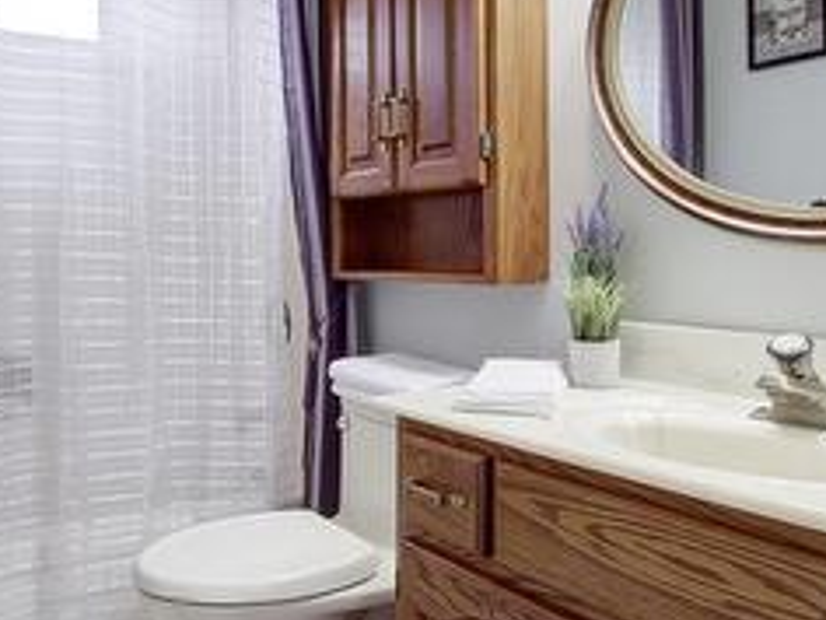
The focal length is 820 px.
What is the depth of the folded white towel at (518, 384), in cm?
130.7
